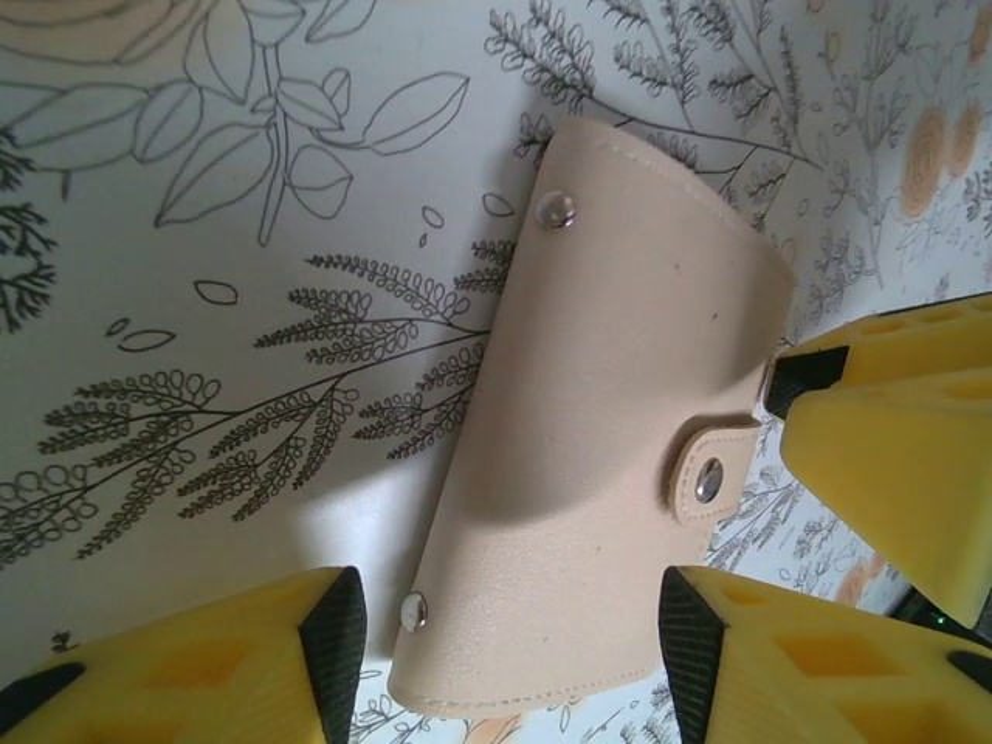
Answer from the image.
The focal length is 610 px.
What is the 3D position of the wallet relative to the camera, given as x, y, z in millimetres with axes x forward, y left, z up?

109, -19, -15

